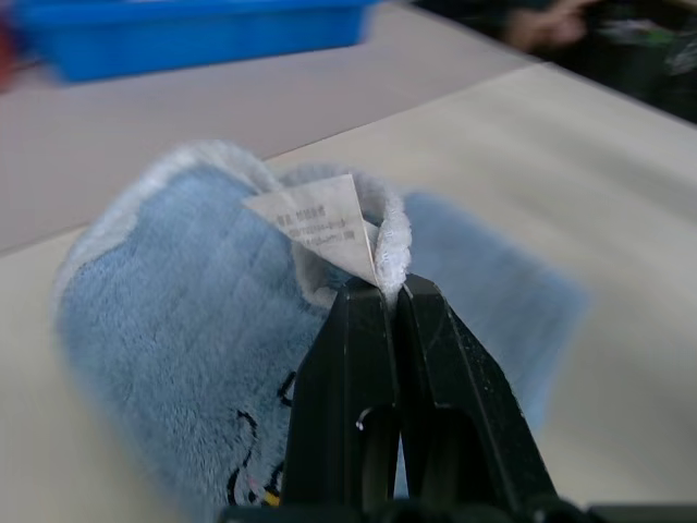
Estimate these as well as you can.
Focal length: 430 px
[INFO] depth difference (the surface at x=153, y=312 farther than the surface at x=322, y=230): 2 cm.
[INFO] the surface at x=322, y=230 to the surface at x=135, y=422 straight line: 7 cm.
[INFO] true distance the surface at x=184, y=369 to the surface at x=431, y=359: 7 cm.
